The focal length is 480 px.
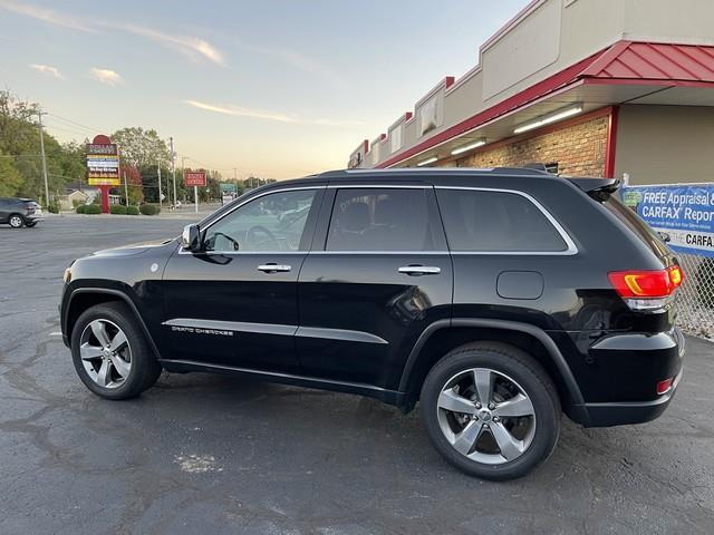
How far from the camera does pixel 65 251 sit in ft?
51.6

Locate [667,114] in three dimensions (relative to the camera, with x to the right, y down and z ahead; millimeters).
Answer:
(5165, -2550, 7953)

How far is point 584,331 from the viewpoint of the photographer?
2.66 metres

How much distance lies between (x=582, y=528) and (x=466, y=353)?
1054mm

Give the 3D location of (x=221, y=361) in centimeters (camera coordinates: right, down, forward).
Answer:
(-102, 71, 360)

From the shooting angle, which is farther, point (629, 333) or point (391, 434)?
point (391, 434)

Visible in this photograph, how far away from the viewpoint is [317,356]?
10.6 feet

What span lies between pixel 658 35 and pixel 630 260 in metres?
6.77

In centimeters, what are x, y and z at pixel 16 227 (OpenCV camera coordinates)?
(-1916, -223, 2689)

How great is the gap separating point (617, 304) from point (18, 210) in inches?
1225

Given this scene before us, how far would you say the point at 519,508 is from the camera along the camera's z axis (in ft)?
8.63

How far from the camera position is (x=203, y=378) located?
456 cm

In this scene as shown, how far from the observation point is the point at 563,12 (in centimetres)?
894

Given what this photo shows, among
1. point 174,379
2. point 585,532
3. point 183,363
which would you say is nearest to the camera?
point 585,532

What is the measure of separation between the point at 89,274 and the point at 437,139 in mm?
11940

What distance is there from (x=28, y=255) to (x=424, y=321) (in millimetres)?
15373

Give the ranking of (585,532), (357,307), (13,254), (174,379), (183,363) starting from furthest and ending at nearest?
(13,254) → (174,379) → (183,363) → (357,307) → (585,532)

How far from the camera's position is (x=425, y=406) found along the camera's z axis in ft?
9.80

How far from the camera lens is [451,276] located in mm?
2887

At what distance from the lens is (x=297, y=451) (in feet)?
10.6

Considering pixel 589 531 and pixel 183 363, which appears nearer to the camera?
pixel 589 531

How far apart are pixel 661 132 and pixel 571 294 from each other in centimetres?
701

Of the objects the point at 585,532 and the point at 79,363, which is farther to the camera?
the point at 79,363
